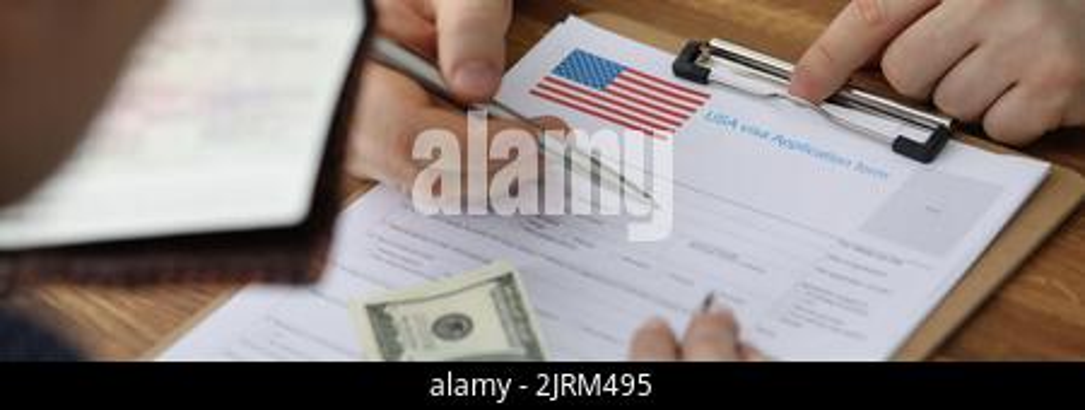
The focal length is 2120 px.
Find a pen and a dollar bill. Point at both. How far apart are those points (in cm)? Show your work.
Pen: at (497, 112), depth ≈ 84.3 cm
Dollar bill: at (452, 321), depth ≈ 77.7 cm
Gap in the image plane ≈ 8.1 cm
Depth gap = 84.3 - 77.7 = 6.6 cm
Total distance = √(gap in the image plane² + depth gap²) = √(8.1² + 6.6²) = 10.4 cm
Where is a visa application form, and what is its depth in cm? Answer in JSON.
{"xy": [731, 237], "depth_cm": 81.3}
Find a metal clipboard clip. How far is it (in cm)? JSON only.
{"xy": [835, 109], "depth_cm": 87.6}
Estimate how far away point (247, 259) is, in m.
0.633
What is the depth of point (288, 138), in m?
0.652
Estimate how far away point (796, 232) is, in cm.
81.6
